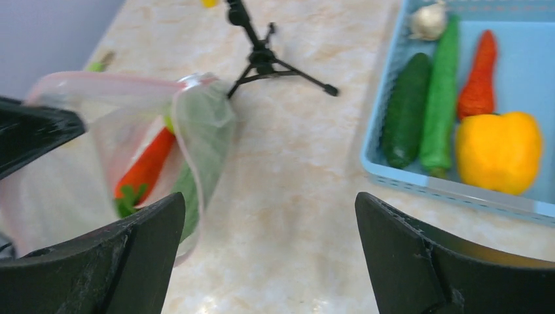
(1) In an unaltered print of this photo, which half, right or left, should you tell a friend to check for the part of the blue basket at 519,19?
Solution: Right
(2) If the camera had to dodge the yellow pepper at 498,140, which way should it dodge, right or left?
Solution: Left
